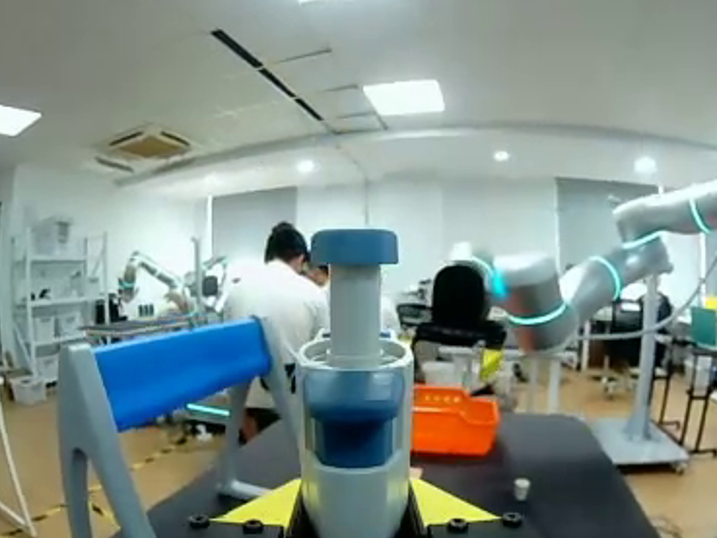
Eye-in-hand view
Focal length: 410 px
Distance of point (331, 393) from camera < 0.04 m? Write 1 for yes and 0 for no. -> 0
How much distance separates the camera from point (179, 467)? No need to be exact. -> I'd estimate 2.1 m.
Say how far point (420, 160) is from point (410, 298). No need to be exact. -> It comes to 1.8 m.
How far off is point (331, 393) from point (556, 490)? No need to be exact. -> 0.6 m or so.
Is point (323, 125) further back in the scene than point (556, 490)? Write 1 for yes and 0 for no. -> 1
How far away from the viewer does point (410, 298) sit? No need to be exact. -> 4.4 m or so.
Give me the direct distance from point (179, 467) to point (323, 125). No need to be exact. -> Somewhere around 3.3 m.
